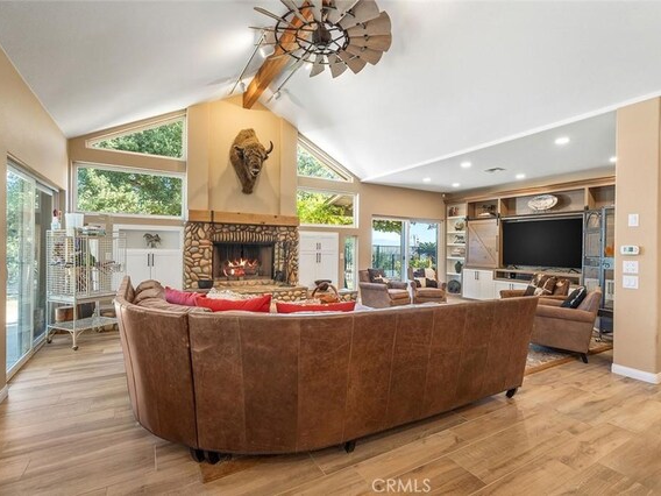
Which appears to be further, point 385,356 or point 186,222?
point 186,222

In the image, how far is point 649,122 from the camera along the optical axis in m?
3.39

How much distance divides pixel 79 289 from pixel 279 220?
343 cm

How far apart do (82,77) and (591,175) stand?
7907 mm

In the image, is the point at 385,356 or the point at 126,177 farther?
the point at 126,177

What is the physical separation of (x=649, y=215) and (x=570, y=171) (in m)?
3.69

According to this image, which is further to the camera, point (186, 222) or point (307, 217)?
point (307, 217)

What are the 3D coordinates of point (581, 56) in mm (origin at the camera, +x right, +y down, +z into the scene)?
(2417, -1843, 3373)

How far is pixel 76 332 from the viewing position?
14.9 feet

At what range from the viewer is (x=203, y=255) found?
21.8ft

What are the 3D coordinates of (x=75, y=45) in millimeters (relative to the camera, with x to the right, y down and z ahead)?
(-2211, -1754, 3249)

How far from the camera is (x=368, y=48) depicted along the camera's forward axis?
3.49 m

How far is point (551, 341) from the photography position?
13.5ft

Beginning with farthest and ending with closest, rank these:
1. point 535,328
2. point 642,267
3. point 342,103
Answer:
point 342,103, point 535,328, point 642,267

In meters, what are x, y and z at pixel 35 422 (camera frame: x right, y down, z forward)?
(-2.08, 1.23, 2.66)

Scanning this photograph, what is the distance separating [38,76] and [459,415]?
4.73m

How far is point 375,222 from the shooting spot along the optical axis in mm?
8833

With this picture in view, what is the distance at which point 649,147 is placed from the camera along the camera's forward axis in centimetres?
337

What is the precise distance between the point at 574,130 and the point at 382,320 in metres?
4.18

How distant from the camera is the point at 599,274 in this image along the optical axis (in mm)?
5723

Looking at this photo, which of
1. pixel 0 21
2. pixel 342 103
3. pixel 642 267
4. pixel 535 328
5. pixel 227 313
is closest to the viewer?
pixel 227 313

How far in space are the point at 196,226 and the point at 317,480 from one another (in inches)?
213

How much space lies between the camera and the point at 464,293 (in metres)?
8.84
